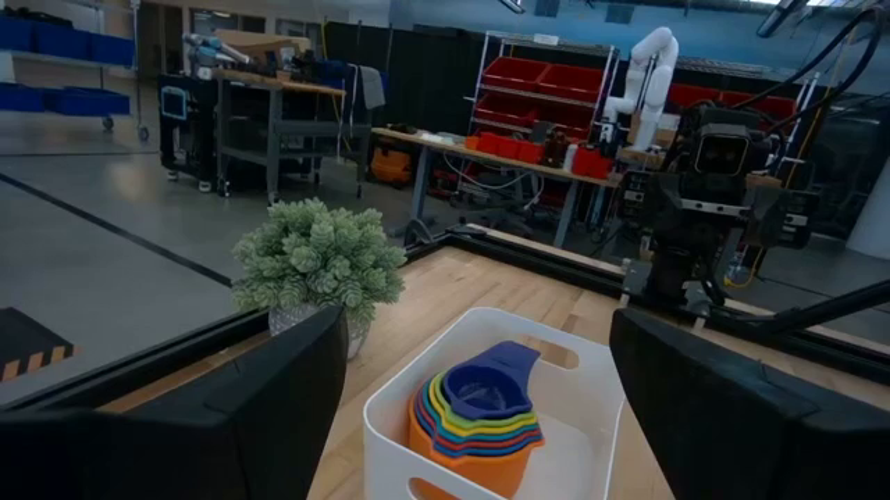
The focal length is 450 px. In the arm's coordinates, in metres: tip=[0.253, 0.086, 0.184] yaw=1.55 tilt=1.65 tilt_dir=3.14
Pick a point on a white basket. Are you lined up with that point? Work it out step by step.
White basket: pixel (576, 395)
Going straight down, the gripper lands: below the picture
Error right in the picture ~ 0.116 m
Error up in the picture ~ 0.203 m
Picture right, in the arm's axes = (cos(yaw), sin(yaw)) = (cos(1.55), sin(1.55)) = (0.021, 1.000)
Picture up, in the arm's axes = (-sin(yaw), cos(yaw)) = (-1.000, 0.021)
Move = error right * picture right + error up * picture up = 0.116 * (0.021, 1.000) + 0.203 * (-1.000, 0.021) = (-0.201, 0.120) m
Target = tip + move = (0.253, 0.086) + (-0.201, 0.120) = (0.052, 0.206) m
Length of the move = sqrt((-0.201)**2 + 0.120**2) = 0.234 m
Lined up (within 0.02 m)? 0.234 >= 0.02, so no
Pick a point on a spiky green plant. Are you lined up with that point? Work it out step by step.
Spiky green plant: pixel (320, 259)
Going straight down, the gripper lands: below the picture
Error right in the picture ~ -0.100 m
Error up in the picture ~ 0.241 m
Picture right, in the arm's axes = (cos(yaw), sin(yaw)) = (cos(1.55), sin(1.55)) = (0.021, 1.000)
Picture up, in the arm's axes = (-sin(yaw), cos(yaw)) = (-1.000, 0.021)
Move = error right * picture right + error up * picture up = -0.100 * (0.021, 1.000) + 0.241 * (-1.000, 0.021) = (-0.243, -0.095) m
Target = tip + move = (0.253, 0.086) + (-0.243, -0.095) = (0.010, -0.009) m
Length of the move = sqrt((-0.243)**2 + (-0.095)**2) = 0.261 m
Lined up (within 0.02 m)? 0.261 >= 0.02, so no
